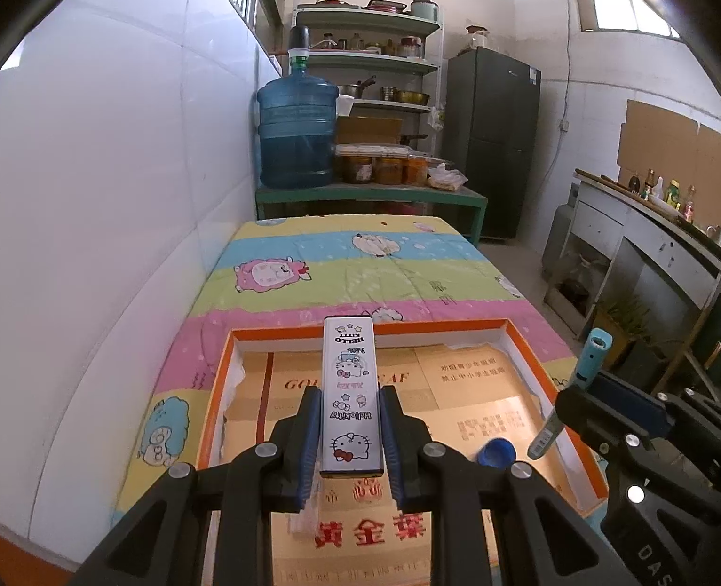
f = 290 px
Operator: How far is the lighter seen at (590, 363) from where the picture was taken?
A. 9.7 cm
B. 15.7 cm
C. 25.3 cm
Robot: A
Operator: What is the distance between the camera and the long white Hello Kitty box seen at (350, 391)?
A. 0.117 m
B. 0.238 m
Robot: A
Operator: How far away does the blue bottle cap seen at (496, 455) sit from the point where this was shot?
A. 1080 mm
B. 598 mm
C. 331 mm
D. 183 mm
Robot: D
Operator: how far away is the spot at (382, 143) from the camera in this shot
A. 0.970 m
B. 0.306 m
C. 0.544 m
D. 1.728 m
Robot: A
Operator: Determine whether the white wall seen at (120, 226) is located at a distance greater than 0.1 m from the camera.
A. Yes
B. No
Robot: A
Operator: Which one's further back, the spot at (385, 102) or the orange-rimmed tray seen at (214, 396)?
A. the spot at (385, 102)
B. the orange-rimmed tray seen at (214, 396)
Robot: A
